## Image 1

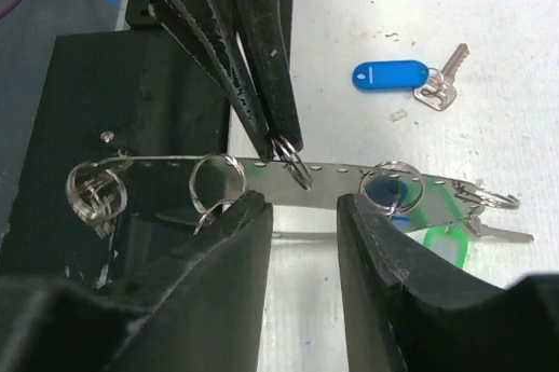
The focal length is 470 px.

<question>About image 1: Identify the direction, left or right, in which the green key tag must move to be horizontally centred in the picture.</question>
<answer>Left.</answer>
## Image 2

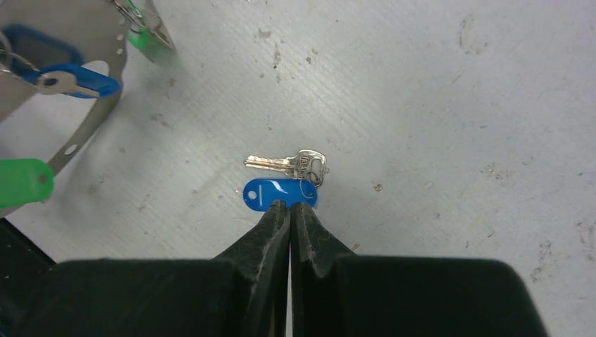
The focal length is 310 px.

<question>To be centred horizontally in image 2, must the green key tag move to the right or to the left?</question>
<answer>Right.</answer>
